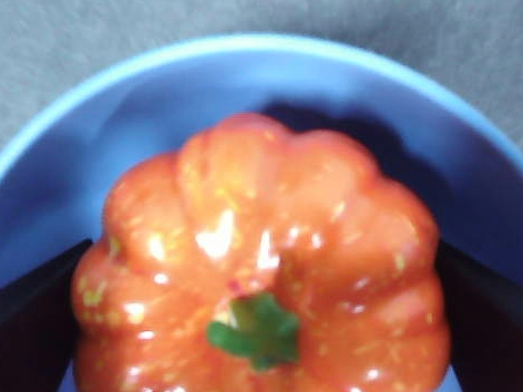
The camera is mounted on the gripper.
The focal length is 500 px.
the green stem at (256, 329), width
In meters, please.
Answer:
0.014 m
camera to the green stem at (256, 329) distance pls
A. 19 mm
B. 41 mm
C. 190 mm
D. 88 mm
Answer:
D. 88 mm
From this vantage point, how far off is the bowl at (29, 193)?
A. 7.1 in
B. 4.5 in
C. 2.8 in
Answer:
B. 4.5 in
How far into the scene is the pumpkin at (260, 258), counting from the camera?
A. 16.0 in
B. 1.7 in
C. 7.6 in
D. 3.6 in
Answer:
D. 3.6 in
